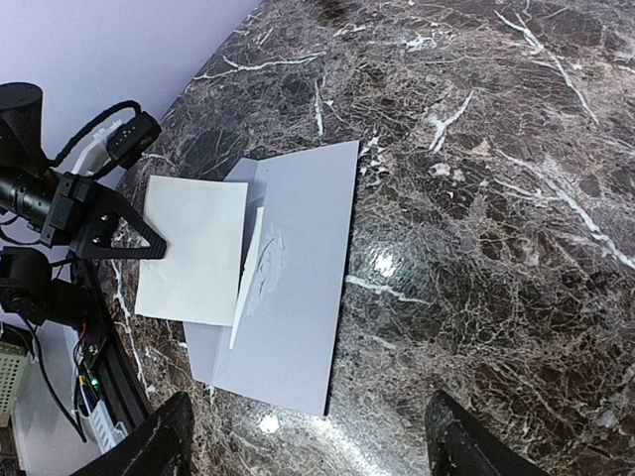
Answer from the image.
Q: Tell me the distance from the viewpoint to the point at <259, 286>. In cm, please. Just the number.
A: 27.6
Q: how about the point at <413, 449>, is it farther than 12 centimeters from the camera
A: Yes
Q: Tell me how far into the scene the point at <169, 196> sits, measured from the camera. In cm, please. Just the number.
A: 29.1
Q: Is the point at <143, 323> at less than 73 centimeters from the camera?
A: Yes
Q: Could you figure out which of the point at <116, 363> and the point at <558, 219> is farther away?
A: point at <116, 363>
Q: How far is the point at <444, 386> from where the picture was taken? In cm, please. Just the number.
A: 17.9
